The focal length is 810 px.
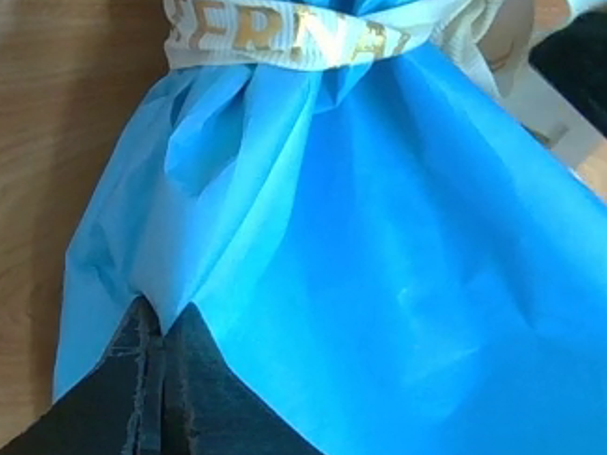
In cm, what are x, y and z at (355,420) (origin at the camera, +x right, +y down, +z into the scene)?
(1.0, 3.8, 16.3)

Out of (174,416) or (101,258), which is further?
(101,258)

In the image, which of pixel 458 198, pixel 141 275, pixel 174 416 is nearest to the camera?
pixel 174 416

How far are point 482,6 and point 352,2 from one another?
0.029 metres

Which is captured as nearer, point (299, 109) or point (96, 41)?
point (299, 109)

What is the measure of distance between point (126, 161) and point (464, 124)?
5.9cm

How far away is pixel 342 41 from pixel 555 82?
2.38 inches

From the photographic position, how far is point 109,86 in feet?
0.538

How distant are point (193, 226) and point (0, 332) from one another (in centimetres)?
6.6

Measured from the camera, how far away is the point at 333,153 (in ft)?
0.503

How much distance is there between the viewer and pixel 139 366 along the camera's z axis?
10.6 cm

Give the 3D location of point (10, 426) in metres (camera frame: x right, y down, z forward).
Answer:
(-0.065, 0.044, 0.172)

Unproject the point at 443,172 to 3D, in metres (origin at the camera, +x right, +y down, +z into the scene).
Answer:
(0.025, -0.010, 0.152)

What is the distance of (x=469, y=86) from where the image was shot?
5.77 inches

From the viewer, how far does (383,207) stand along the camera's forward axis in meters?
0.157

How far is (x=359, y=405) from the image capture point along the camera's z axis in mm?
164

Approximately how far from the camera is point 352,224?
0.159m

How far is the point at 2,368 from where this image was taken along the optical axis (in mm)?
166

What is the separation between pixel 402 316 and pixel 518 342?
0.070 ft

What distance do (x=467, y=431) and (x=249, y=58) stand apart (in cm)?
8.4

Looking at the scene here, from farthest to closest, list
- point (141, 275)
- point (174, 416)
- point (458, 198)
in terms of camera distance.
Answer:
1. point (458, 198)
2. point (141, 275)
3. point (174, 416)

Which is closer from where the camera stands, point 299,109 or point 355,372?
point 299,109

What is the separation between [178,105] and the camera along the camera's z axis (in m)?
0.133
